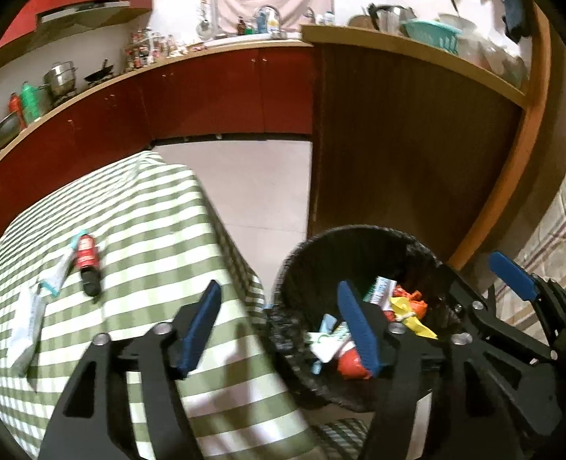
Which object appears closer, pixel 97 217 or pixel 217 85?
pixel 97 217

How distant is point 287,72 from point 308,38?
115.4 cm

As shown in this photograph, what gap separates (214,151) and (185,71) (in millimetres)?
682

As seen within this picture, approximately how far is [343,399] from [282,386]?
0.252 feet

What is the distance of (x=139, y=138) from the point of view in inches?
59.02

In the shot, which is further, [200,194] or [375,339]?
[200,194]

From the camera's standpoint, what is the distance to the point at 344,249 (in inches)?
11.20

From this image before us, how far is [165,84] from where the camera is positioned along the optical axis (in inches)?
51.49

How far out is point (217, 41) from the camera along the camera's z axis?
1.422m

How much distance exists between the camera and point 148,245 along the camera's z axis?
0.597 feet

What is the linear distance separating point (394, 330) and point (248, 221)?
1.026 m

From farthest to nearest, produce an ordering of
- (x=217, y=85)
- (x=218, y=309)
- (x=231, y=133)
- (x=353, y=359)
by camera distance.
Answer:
(x=231, y=133) → (x=217, y=85) → (x=353, y=359) → (x=218, y=309)

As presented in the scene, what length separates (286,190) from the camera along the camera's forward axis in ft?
4.031

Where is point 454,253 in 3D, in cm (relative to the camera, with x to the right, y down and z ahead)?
(61.4, 8.7, 64.3)

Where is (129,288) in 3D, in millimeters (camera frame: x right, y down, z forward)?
(-124, 47, 148)

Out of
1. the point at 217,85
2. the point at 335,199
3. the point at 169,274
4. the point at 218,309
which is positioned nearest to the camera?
the point at 218,309

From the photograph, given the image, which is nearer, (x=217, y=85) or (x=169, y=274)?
(x=169, y=274)

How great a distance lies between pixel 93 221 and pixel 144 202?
0.279 ft

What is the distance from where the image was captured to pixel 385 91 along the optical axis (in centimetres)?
36.1

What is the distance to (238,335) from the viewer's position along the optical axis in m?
0.132

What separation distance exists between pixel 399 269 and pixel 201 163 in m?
1.489

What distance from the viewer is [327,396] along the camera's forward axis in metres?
0.146

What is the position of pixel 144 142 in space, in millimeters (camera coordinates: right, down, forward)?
(-1192, -751, 1588)
